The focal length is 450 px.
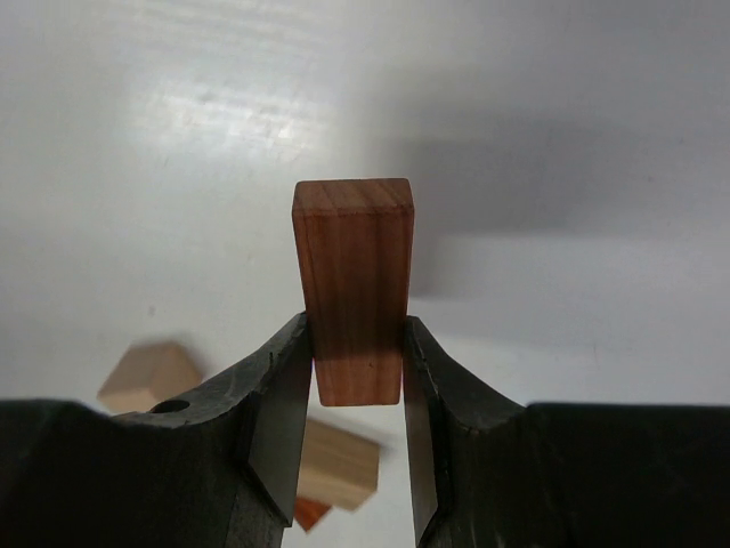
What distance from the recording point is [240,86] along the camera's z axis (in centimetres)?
15.0

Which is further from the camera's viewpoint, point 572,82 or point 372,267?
point 572,82

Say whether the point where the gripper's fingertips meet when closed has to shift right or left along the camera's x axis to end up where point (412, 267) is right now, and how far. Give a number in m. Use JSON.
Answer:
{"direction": "right", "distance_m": 0.021}

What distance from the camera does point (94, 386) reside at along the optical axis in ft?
0.824

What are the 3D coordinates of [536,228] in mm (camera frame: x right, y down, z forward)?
(64, -17, 176)

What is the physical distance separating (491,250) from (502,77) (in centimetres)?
6.7

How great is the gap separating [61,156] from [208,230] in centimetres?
6.0

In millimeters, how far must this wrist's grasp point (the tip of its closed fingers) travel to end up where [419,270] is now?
52

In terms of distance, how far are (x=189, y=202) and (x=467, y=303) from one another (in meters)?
0.124

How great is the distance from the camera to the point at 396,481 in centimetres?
29.1

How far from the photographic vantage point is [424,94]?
0.486 ft

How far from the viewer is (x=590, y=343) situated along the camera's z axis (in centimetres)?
21.0

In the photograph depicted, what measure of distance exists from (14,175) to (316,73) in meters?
0.129

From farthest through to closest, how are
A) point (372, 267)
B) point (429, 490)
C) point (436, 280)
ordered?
1. point (436, 280)
2. point (372, 267)
3. point (429, 490)

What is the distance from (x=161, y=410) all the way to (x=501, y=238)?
0.141 metres

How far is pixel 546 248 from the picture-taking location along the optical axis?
0.180 m

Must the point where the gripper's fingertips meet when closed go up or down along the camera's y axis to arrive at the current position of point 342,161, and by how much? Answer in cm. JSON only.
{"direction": "up", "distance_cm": 5.9}

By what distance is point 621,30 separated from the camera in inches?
5.27

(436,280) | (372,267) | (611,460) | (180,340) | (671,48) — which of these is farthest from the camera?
(180,340)

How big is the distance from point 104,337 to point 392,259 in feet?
0.611

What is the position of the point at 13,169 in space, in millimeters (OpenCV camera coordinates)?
(-141, -40, 174)

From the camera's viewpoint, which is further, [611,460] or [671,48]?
[671,48]

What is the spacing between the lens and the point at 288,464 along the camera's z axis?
0.348 ft

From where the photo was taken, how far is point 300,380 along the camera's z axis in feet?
0.401

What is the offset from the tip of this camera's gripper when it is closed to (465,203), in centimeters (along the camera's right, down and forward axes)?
(4.0, -4.4, 2.2)

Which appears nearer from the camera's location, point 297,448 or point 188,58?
point 297,448

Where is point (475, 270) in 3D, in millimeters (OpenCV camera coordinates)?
(42, -1, 189)
